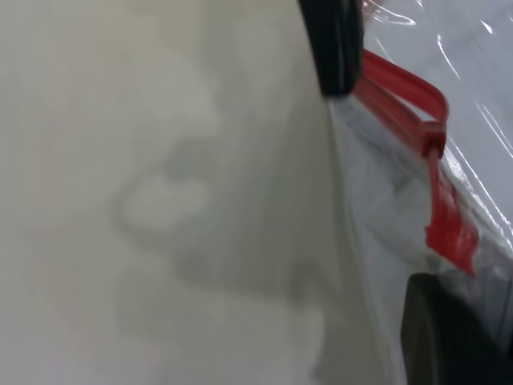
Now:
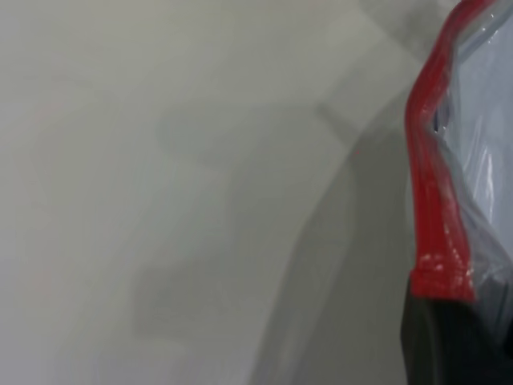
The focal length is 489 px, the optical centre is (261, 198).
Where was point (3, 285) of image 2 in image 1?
out of view
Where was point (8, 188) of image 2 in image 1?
out of view
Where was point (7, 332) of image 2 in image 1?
out of view
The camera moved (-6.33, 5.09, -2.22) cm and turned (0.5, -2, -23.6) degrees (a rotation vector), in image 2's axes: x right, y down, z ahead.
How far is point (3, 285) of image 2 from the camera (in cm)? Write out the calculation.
Match in image 1: out of view, so can't triangulate
Estimated depth ~ 18.2 cm
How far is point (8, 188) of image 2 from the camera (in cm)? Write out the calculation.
Match in image 1: out of view, so can't triangulate
Estimated depth ~ 19.9 cm
